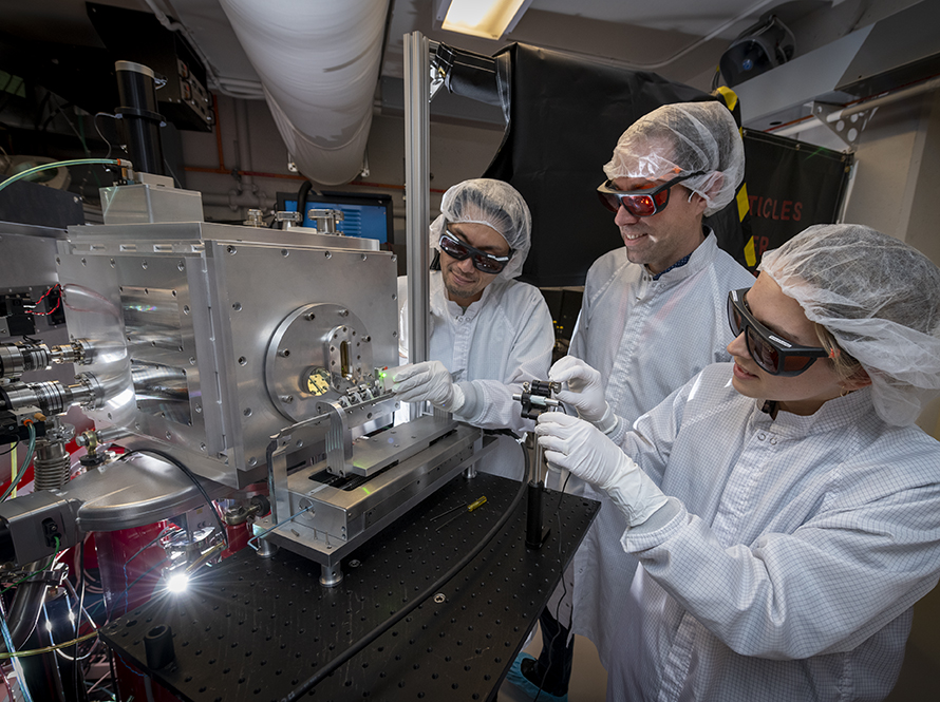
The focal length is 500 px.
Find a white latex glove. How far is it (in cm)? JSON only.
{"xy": [599, 465], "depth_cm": 66.2}
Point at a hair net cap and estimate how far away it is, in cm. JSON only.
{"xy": [684, 150], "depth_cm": 92.3}
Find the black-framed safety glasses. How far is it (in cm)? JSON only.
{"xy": [640, 196], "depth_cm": 90.7}
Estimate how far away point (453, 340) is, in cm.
109.8
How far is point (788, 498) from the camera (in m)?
0.64
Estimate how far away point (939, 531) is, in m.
0.53
